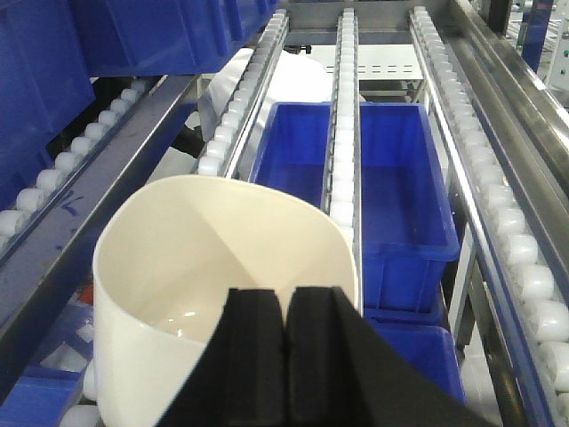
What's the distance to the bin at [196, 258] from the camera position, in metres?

Roughly 0.315 metres.

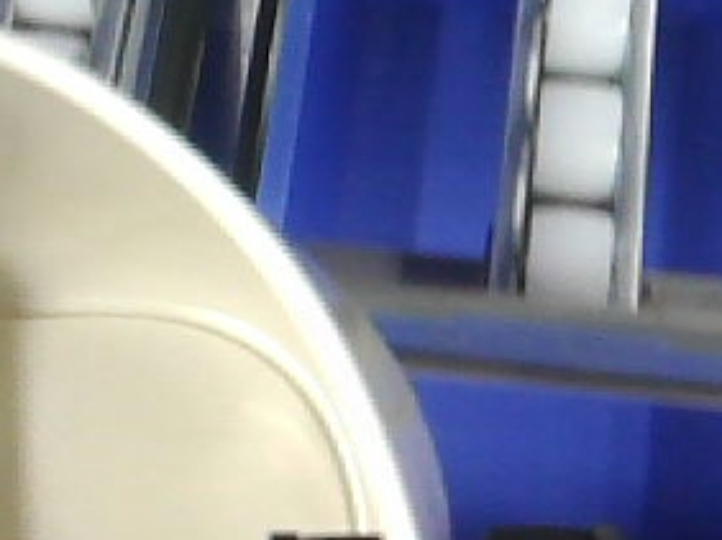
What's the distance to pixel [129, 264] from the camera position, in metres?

Roughly 0.165 metres.

